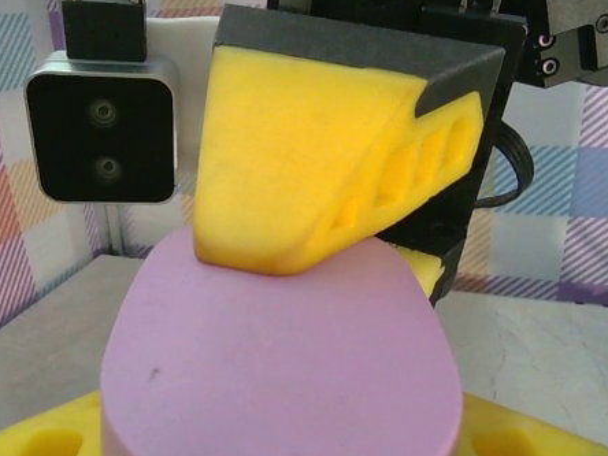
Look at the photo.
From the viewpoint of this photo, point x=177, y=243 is 8.3 cm away.
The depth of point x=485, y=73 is 9.6 cm.
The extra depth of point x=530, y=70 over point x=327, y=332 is 12.9 cm.
